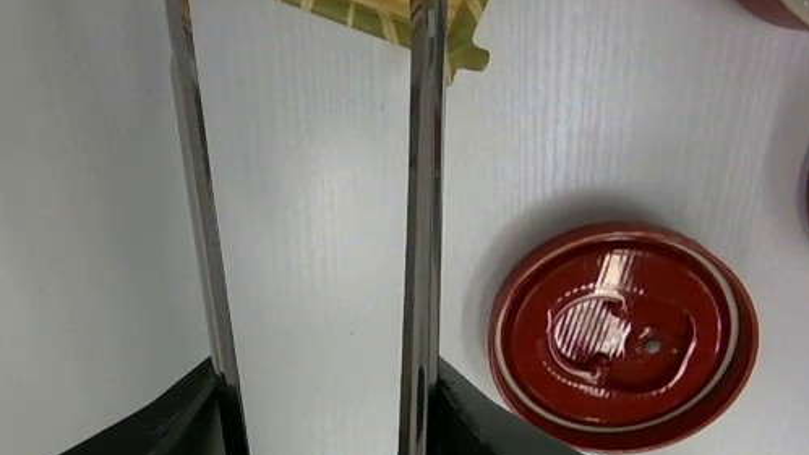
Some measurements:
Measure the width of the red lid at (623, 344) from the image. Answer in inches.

about 4.6 in

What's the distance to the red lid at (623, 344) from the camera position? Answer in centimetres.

about 30.5 cm

